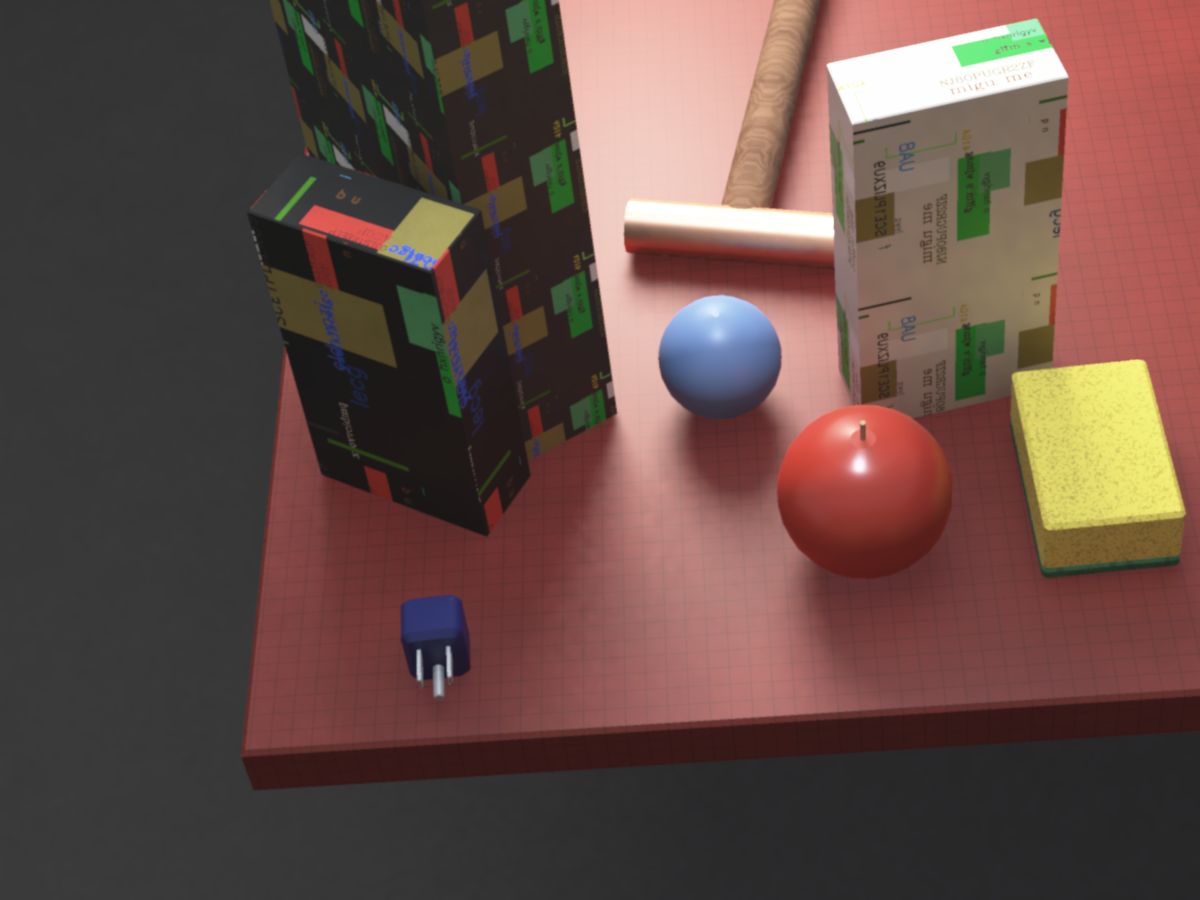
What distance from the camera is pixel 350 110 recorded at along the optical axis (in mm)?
1092

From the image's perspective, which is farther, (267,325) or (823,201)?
(267,325)

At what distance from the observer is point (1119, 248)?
3.908 ft

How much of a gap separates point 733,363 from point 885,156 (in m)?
0.138

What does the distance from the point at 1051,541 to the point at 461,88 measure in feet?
1.033

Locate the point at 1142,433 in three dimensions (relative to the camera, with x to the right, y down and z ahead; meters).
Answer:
(0.235, -0.007, 1.066)

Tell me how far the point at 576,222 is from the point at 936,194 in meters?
0.153

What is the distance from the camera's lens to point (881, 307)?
1073mm

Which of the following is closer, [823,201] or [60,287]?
[823,201]

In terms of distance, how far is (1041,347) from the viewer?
1.114m

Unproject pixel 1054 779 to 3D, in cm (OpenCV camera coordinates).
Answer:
(37.8, 27.4, 204.8)

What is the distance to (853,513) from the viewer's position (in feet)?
3.366

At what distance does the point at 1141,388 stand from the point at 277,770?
41.2cm

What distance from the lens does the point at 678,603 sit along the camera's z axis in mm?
1076

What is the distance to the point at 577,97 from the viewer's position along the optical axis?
130.4cm

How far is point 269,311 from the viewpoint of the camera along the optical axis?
8.226 ft

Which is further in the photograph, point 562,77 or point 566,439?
point 566,439

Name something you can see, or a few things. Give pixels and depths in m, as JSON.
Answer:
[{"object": "hammer", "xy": [749, 173], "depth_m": 1.215}, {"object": "box", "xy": [946, 216], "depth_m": 1.040}]
